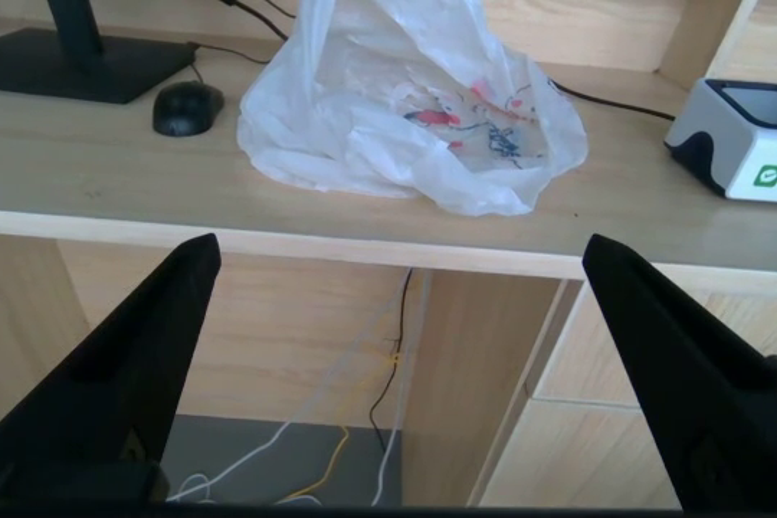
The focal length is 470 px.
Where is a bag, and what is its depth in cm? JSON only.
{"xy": [413, 100], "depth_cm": 49.9}
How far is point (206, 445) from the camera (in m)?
1.119
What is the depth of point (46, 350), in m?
0.893
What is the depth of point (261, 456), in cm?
110.8
